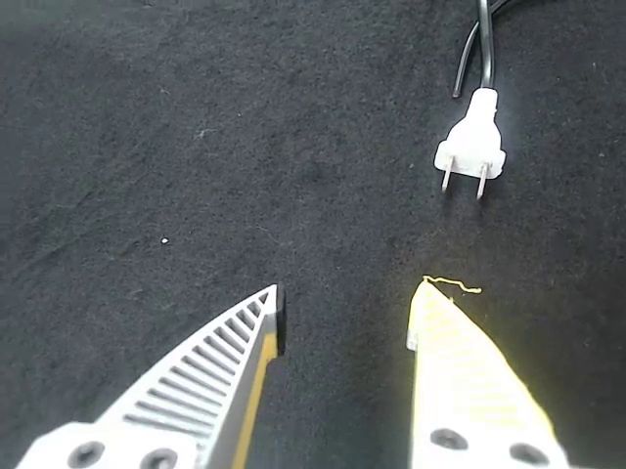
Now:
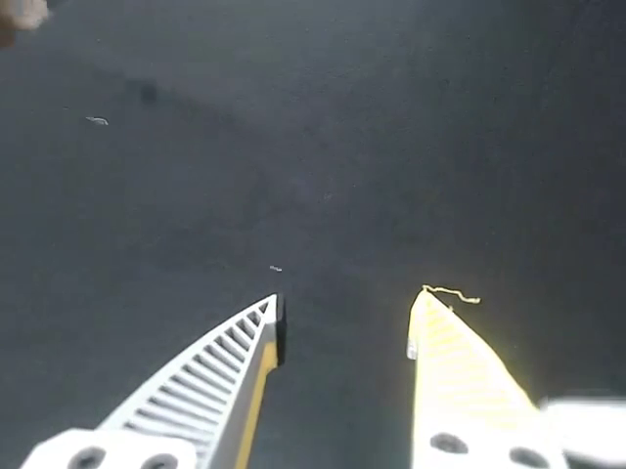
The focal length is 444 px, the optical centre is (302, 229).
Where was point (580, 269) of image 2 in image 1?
[548, 210]
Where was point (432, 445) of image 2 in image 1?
on the gripper
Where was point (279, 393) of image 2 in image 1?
hidden
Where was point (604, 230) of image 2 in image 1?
[573, 158]
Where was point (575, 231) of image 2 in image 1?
[537, 163]
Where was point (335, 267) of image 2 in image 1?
[246, 246]
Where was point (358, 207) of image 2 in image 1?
[270, 166]
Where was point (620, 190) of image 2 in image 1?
[586, 107]
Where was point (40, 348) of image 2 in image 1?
out of view
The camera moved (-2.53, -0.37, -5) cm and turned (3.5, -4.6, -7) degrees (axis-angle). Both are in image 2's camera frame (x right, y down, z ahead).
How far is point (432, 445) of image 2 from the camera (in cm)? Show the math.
Same point in image 1: it moves with the camera, so can't triangulate
Depth by eye ≈ 7.4 cm
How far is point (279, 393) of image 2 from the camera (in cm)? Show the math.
Same point in image 1: hidden, so can't triangulate
Depth by eye ≈ 20.1 cm
